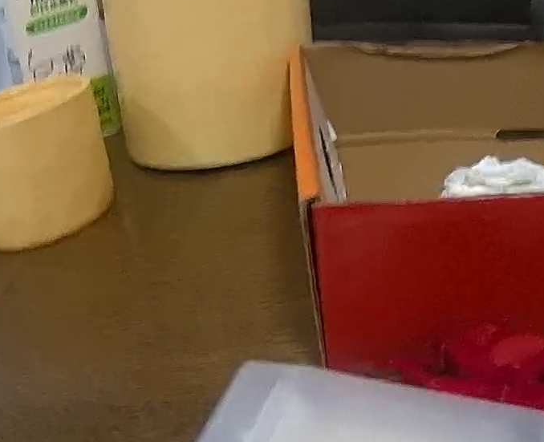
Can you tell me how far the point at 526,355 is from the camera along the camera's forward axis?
15.1 centimetres

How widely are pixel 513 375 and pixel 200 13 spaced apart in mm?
275

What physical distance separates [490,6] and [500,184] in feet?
0.865

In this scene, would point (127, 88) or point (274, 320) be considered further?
point (127, 88)

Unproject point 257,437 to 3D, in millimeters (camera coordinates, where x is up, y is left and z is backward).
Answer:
(-49, 4, -131)

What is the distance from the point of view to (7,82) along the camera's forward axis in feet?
2.045

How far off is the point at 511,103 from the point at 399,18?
0.144m

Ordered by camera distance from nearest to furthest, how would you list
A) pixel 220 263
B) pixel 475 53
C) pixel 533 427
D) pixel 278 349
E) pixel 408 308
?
pixel 533 427
pixel 408 308
pixel 278 349
pixel 220 263
pixel 475 53

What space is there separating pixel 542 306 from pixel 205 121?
24.6 cm

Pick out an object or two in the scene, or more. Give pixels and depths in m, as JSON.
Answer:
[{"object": "yellow mug", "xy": [26, 167], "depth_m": 0.309}, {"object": "red cardboard box", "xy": [524, 271], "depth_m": 0.174}, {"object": "red flower", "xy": [492, 359], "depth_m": 0.151}]

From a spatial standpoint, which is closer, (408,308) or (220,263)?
(408,308)

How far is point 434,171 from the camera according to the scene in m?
0.349

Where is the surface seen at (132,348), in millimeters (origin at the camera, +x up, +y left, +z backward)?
(-50, 58, -236)

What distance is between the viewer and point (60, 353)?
24.1 centimetres

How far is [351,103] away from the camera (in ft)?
1.251

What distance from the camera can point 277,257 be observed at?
283 mm

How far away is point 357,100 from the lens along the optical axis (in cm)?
38.1

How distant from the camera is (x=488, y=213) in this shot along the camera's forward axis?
0.164 m
